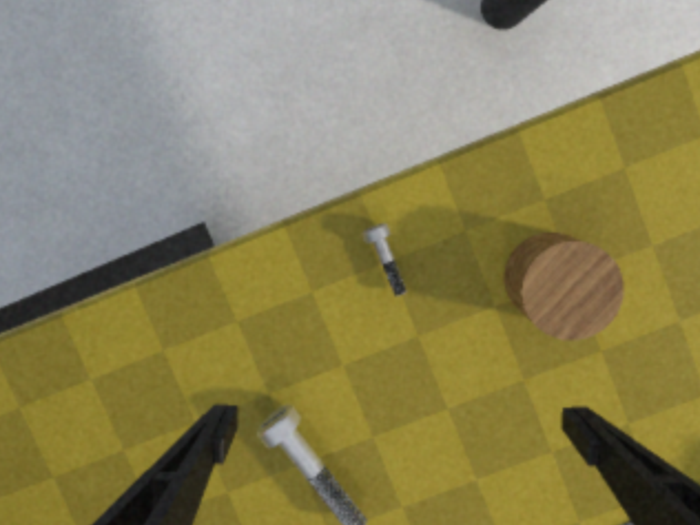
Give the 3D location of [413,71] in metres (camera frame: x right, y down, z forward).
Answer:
(0.125, -0.377, 1.055)

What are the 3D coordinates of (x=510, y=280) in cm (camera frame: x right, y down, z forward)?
(6.7, 0.7, 23.3)

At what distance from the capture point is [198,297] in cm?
24.6

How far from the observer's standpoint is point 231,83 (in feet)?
3.48

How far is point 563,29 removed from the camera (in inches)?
40.84

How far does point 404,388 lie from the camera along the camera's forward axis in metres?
0.25

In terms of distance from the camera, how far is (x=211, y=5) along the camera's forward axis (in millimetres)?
1034

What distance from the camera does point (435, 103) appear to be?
1.07 meters

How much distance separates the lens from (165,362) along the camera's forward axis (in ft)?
0.83

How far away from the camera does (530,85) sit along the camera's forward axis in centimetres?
105.8

